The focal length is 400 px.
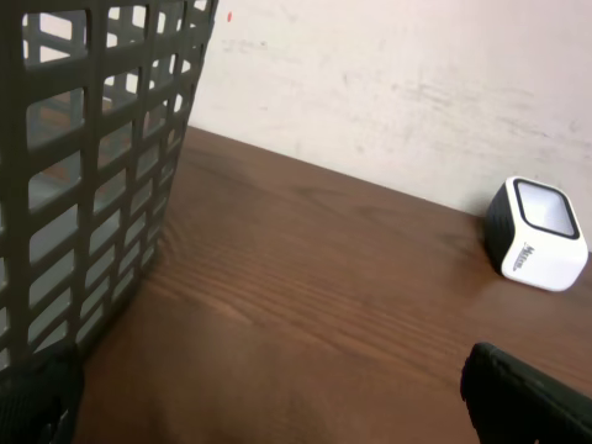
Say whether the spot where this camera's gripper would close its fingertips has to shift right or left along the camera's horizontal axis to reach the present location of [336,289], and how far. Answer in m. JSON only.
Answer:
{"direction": "right", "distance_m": 0.045}

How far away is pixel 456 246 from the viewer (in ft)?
1.72

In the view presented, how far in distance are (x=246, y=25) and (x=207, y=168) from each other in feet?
0.67

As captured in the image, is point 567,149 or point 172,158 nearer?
point 172,158

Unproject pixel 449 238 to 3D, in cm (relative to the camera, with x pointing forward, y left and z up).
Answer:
(53.6, -20.0, -2.2)

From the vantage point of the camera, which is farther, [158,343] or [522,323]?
[522,323]

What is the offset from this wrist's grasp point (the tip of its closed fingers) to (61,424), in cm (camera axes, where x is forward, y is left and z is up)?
(-0.7, 4.7, -1.3)

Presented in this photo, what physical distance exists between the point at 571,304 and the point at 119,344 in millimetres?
492

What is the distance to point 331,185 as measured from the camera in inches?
22.52

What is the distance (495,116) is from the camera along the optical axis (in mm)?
551

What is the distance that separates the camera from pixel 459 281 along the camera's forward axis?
45.8 cm

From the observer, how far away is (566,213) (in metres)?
0.50

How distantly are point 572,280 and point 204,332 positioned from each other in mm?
424

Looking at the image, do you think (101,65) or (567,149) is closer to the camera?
(101,65)

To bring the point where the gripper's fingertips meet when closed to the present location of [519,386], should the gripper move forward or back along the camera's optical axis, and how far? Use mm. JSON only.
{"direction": "back", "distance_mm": 19}

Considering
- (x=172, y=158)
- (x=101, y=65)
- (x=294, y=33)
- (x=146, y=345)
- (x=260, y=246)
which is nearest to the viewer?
(x=101, y=65)

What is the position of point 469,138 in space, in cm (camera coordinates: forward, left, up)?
(56.9, -23.9, 11.5)

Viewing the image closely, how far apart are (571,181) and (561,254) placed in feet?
0.56

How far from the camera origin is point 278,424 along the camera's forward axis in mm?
259

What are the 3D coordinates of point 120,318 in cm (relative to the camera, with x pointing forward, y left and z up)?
(29.0, 13.1, -7.2)

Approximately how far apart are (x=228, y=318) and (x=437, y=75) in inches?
16.57

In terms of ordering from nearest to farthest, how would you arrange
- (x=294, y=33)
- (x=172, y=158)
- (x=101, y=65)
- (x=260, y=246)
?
(x=101, y=65) < (x=172, y=158) < (x=260, y=246) < (x=294, y=33)

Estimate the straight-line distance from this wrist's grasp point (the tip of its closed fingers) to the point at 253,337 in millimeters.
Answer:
226

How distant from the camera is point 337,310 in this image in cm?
36.4

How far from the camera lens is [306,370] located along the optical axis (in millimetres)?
301

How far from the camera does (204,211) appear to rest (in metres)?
0.43

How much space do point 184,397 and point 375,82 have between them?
18.18 inches
